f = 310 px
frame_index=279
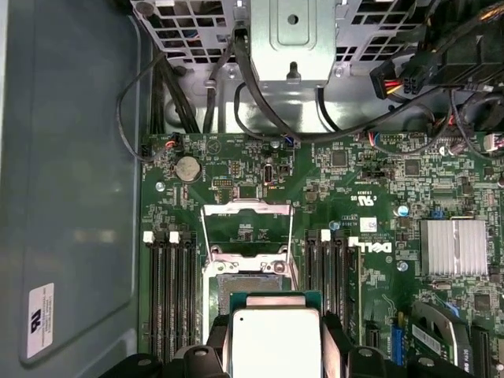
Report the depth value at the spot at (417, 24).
around 21.0 cm
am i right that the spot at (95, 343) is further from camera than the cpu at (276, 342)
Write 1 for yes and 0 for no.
1
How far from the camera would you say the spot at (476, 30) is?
around 17.7 cm
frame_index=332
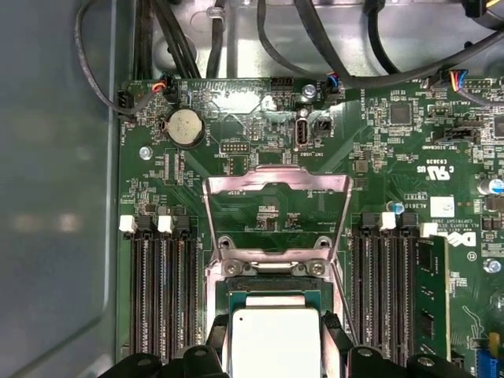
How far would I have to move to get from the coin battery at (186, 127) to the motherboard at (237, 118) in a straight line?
around 2.9 cm
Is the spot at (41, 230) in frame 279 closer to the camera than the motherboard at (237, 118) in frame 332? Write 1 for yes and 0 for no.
1
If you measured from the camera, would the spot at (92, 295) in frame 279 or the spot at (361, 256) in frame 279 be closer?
the spot at (92, 295) in frame 279
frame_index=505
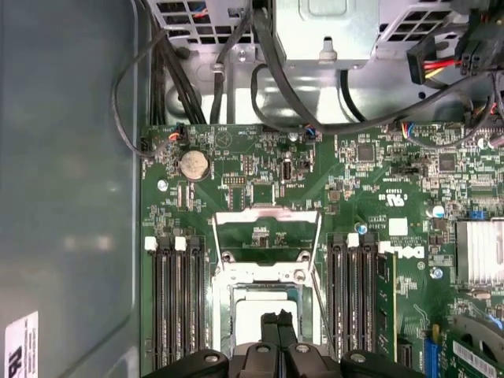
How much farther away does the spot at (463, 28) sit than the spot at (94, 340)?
around 4.0 cm
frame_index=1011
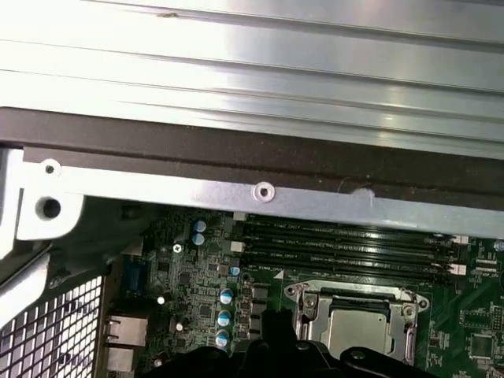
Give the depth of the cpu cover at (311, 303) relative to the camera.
around 21.3 cm
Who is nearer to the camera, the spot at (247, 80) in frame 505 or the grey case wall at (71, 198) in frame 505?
the grey case wall at (71, 198) in frame 505
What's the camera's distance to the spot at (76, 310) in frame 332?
around 14.5 cm
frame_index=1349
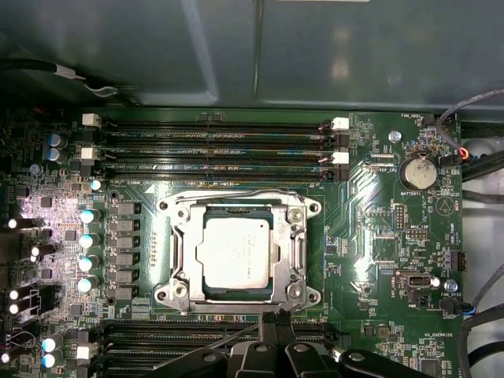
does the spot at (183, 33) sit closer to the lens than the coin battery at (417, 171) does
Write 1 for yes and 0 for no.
1
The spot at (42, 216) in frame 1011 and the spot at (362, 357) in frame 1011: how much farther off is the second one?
around 2.8 cm
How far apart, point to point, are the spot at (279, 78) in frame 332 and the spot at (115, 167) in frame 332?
around 10.8 cm
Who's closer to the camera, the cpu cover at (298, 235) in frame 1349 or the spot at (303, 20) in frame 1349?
the spot at (303, 20) in frame 1349
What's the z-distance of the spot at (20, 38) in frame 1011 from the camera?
around 24.7 cm
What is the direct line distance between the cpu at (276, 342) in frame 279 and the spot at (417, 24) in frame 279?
around 22.1 cm
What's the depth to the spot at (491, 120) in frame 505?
around 21.7 cm
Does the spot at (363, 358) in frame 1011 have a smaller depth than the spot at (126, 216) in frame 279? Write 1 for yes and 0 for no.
1
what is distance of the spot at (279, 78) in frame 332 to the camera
around 17.7 cm
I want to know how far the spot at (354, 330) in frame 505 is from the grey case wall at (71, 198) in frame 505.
around 19.6 cm
